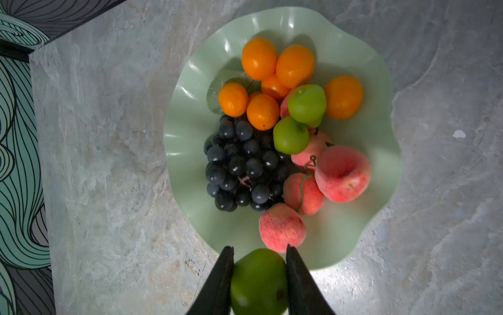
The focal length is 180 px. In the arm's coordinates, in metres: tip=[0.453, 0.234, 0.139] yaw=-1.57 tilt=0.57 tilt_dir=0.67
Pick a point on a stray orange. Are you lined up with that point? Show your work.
Stray orange: pixel (262, 112)
Spot straight below the gripper: (256, 256)
Error right in the picture ≈ -0.022 m, ignoring height (the point only appears right of the landing spot because of the viewpoint)
Error up in the picture ≈ 0.086 m
Picture right, in the arm's axes = (cos(yaw), sin(yaw)) = (cos(-1.57), sin(-1.57)) = (0.001, -1.000)
Picture up, in the arm's axes = (-sin(yaw), cos(yaw)) = (1.000, 0.001)
Move = error right × picture right + error up × picture up = -0.022 × (0.001, -1.000) + 0.086 × (1.000, 0.001) = (0.086, 0.022) m
Target = tip + move = (0.453, 0.234) + (0.086, 0.022) = (0.539, 0.256) m
Length of the move = √(0.086² + 0.022²) = 0.089 m
Lined up (within 0.02 m)? 0.089 ≥ 0.02, so no
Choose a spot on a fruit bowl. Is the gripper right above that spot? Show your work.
Fruit bowl: pixel (344, 56)
Spot straight below the gripper: (256, 256)
Error right in the picture ≈ 0.047 m
Error up in the picture ≈ 0.121 m
Picture right, in the arm's axes = (cos(yaw), sin(yaw)) = (cos(-1.57), sin(-1.57)) = (0.001, -1.000)
Picture up, in the arm's axes = (-sin(yaw), cos(yaw)) = (1.000, 0.001)
Move = error right × picture right + error up × picture up = 0.047 × (0.001, -1.000) + 0.121 × (1.000, 0.001) = (0.121, -0.047) m
Target = tip + move = (0.453, 0.234) + (0.121, -0.047) = (0.574, 0.187) m
Length of the move = √(0.121² + (-0.047)²) = 0.130 m
Lined up (within 0.02 m)? 0.130 ≥ 0.02, so no
